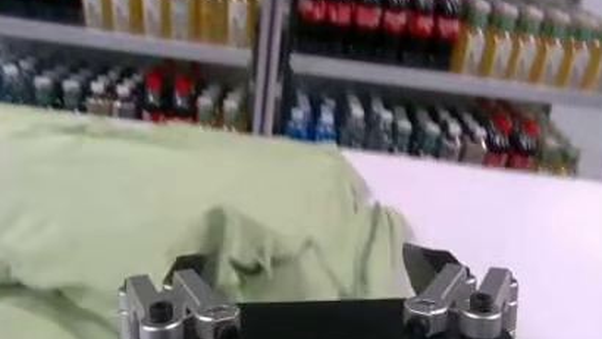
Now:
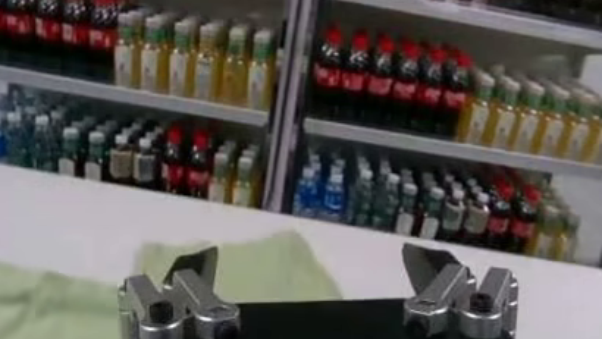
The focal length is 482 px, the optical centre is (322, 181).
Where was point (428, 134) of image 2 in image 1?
[421, 67]
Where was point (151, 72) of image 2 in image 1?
[124, 12]
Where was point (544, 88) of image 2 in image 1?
[543, 13]
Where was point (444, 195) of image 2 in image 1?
[439, 133]
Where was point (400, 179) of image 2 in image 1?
[393, 117]
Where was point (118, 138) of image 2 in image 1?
[94, 86]
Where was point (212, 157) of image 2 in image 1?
[195, 102]
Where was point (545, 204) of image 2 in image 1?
[544, 137]
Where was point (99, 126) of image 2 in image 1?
[73, 75]
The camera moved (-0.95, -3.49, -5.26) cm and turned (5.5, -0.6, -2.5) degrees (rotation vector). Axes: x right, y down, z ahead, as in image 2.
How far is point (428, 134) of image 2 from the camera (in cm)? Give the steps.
Same point in image 1: (421, 67)
Lens distortion: small
With the camera's turn undone = (421, 67) rotated by (-5.5, 0.6, 2.5) degrees = (428, 119)
Shift in y = 119 − 134 = -15 px
Pixels from centre = 119 − 181 = -62 px
Depth = (focal length × move down − pixels from centre × move ahead) / shift = (482 × (-3.49) − (-62) × (-5.26)) / (-15) = (-1682.18 − 326.12) / (-15) = -2008.3 / (-15) = 133.9 cm
